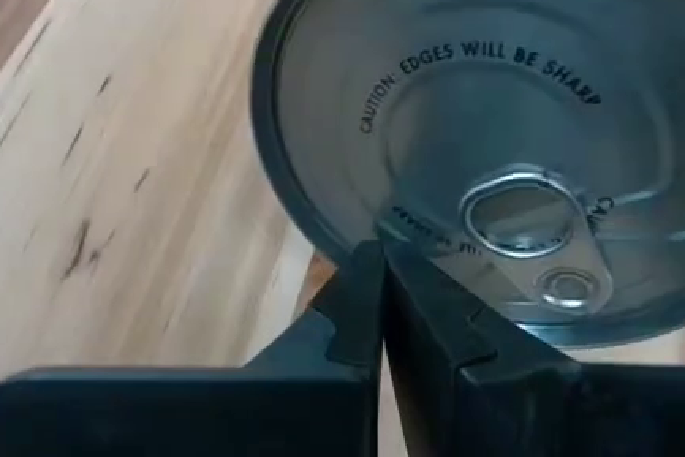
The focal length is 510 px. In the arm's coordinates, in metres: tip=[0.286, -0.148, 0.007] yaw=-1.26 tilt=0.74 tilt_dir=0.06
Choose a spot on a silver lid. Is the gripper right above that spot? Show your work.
Silver lid: at (537, 109)
Where the gripper would land: (364, 279)
Error right in the image ≈ 0.022 m
Error up in the image ≈ 0.025 m
Image right, in the arm's axes = (cos(yaw), sin(yaw)) = (cos(-1.26), sin(-1.26)) = (0.306, -0.952)
Image up, in the arm's axes = (-sin(yaw), cos(yaw)) = (0.952, 0.306)
Move = error right * image right + error up * image up = 0.022 * (0.306, -0.952) + 0.025 * (0.952, 0.306) = (0.031, -0.013) m
Goal = tip + move = (0.286, -0.148) + (0.031, -0.013) = (0.317, -0.161) m
Distance to move = sqrt(0.031^2 + (-0.013)^2) = 0.034 m
Lined up (within 0.02 m)? 0.034 >= 0.02, so no
